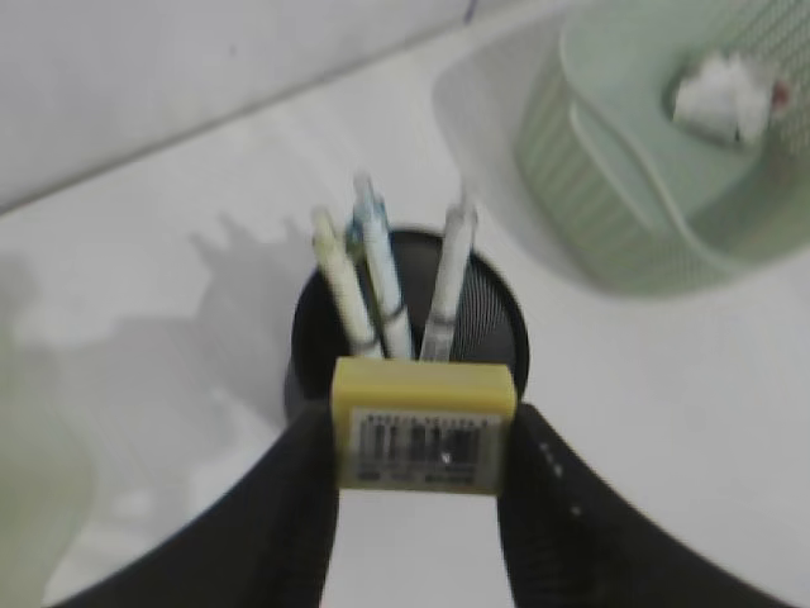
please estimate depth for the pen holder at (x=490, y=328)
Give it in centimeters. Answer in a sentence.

In this image, the depth of the pen holder at (x=490, y=328) is roughly 22.5cm.

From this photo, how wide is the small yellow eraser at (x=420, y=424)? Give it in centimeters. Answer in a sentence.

The width across the small yellow eraser at (x=420, y=424) works out to 3.0cm.

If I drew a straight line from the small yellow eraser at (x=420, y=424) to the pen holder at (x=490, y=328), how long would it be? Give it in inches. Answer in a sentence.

A string stretched from the small yellow eraser at (x=420, y=424) to the pen holder at (x=490, y=328) would measure 4.8in.

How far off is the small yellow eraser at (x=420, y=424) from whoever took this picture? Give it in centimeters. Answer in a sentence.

The small yellow eraser at (x=420, y=424) lies at roughly 10.7cm from the camera.

